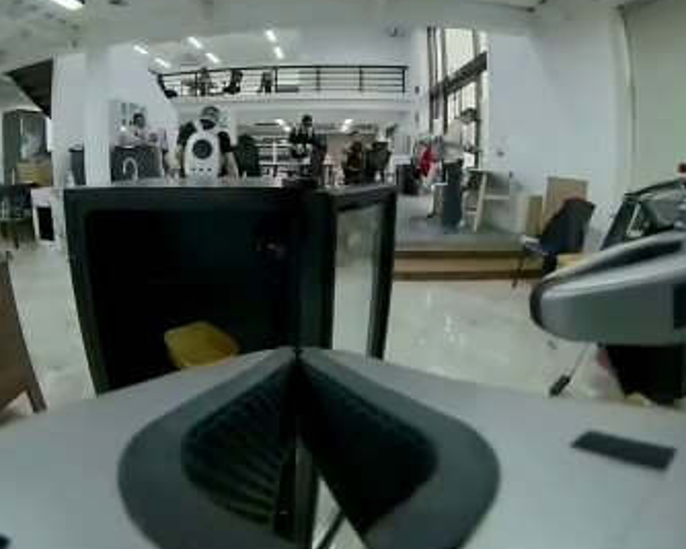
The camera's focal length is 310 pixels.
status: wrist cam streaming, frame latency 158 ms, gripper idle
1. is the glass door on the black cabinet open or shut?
The glass door is open.
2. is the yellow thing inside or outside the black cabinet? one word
Inside
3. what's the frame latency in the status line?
158 ms
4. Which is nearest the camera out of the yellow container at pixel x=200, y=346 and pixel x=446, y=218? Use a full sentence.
Measured from the camera, the closer of the yellow container at pixel x=200, y=346 and pixel x=446, y=218 is the yellow container at pixel x=200, y=346.
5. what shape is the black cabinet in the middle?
boxy, rectangular
